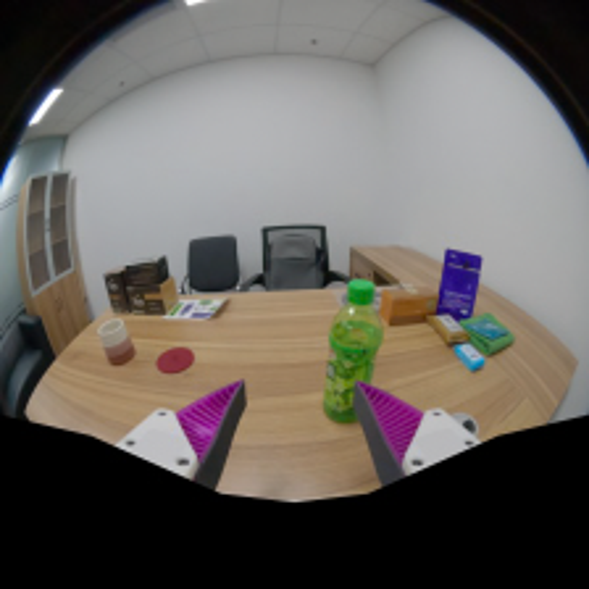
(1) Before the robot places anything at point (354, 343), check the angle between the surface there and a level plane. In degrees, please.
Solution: 80 deg
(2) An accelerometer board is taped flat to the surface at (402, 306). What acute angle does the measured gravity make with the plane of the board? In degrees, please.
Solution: 4 deg
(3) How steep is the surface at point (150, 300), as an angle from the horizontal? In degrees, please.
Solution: 88 deg
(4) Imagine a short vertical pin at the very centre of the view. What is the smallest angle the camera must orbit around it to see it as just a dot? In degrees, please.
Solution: 67 deg
